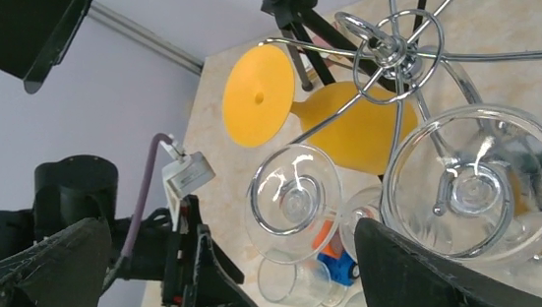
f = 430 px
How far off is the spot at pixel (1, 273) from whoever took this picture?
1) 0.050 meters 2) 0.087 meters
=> 2
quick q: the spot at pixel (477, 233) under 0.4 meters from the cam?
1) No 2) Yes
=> 2
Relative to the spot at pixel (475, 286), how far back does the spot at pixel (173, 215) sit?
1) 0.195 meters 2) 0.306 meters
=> 2
